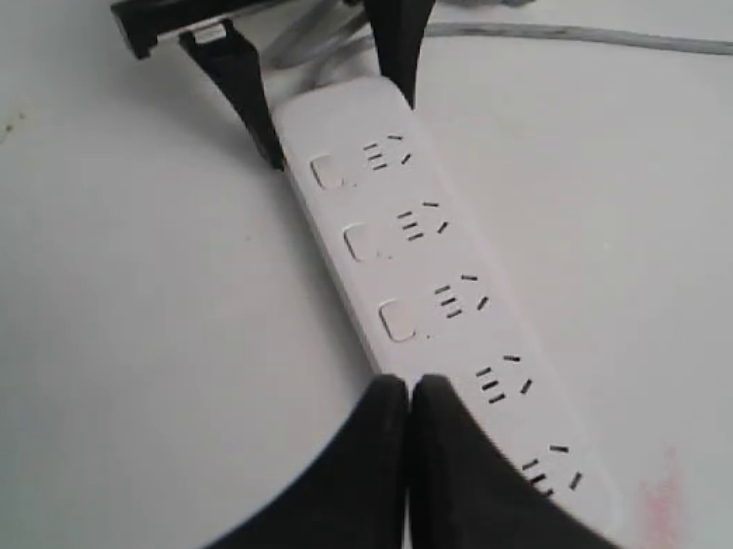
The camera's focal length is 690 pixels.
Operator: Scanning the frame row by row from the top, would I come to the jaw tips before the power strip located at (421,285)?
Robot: no
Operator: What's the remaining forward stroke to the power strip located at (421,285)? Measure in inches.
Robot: 8 in
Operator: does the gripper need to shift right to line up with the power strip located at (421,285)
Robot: yes
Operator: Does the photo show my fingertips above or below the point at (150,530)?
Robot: above
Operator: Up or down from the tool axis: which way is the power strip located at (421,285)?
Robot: down
